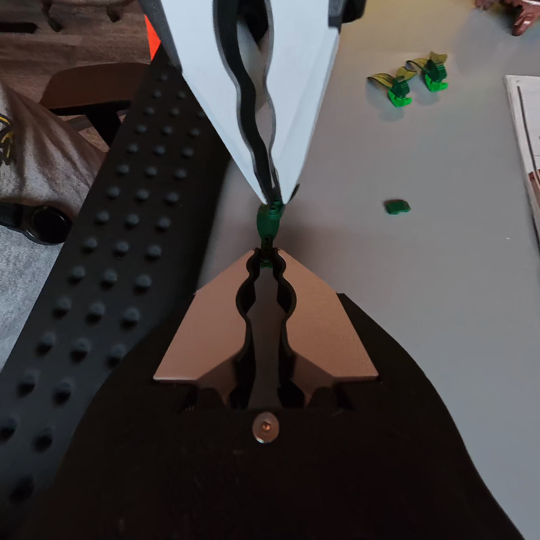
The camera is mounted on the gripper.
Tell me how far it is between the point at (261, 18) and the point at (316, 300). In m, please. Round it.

Roughly 0.14 m.

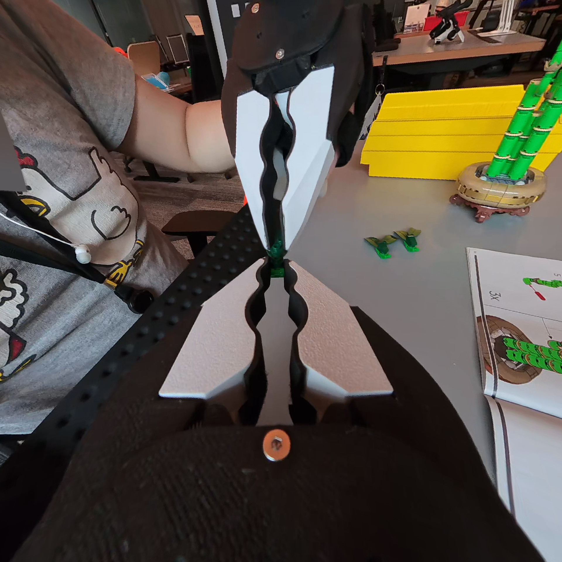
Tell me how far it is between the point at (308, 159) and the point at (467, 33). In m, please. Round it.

Roughly 2.47 m.

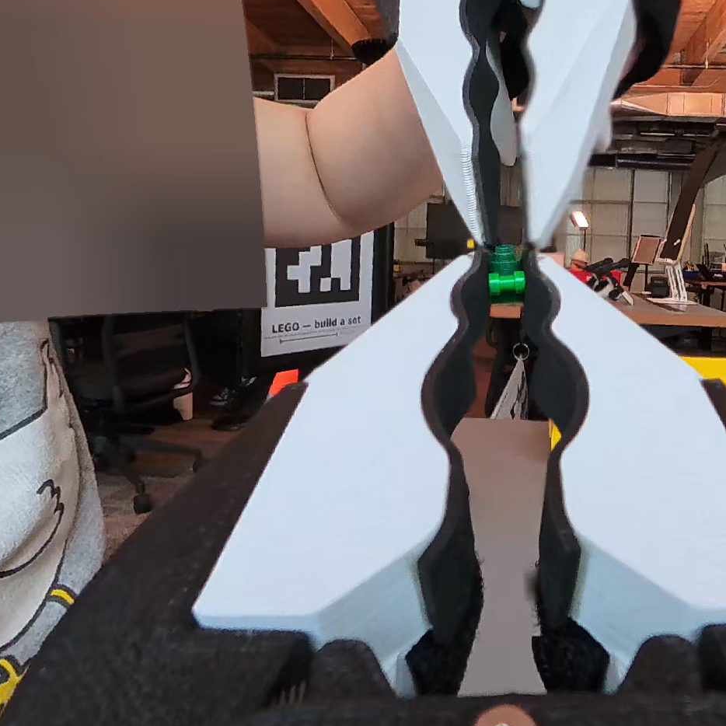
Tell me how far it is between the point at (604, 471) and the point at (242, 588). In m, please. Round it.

Roughly 0.04 m.

